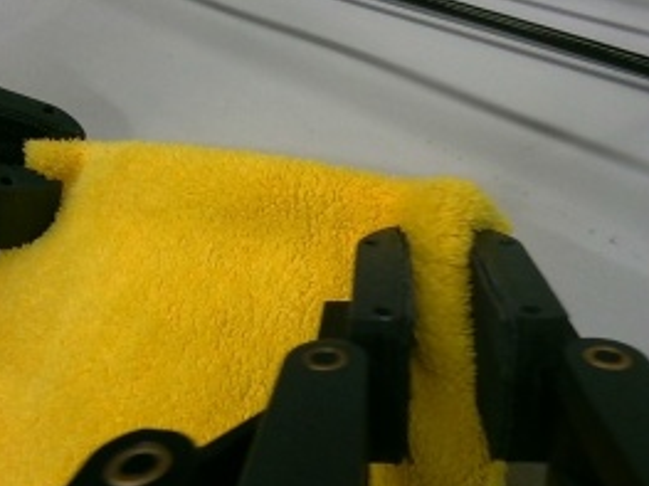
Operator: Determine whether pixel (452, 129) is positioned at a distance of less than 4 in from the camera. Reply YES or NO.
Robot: NO
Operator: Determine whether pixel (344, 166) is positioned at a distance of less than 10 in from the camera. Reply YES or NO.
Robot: YES
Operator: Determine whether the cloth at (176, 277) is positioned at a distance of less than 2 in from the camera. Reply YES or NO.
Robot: NO
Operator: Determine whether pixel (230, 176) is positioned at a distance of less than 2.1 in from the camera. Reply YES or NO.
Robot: NO
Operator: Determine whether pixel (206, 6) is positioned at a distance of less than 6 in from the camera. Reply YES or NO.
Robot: NO
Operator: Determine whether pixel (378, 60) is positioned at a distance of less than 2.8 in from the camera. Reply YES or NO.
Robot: NO
